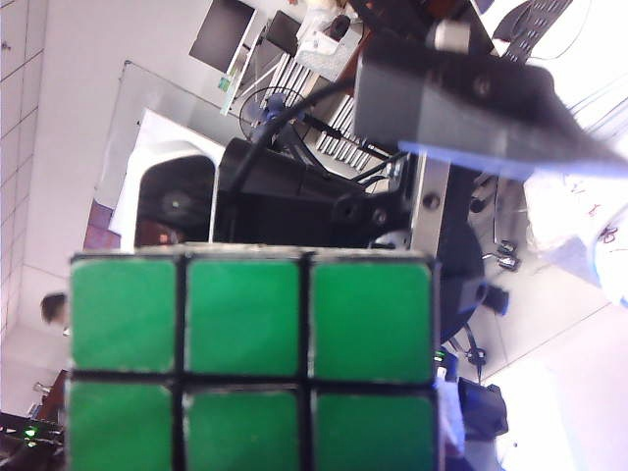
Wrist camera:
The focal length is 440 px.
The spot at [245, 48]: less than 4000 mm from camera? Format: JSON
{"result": true}
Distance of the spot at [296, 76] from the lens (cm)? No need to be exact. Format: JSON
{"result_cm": 234}
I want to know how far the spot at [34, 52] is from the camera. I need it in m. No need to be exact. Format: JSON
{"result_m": 2.94}
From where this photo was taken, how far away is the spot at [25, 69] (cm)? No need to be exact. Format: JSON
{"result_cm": 294}
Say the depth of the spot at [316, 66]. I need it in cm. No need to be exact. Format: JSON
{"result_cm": 221}
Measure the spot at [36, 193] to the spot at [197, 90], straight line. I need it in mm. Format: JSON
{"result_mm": 1664}
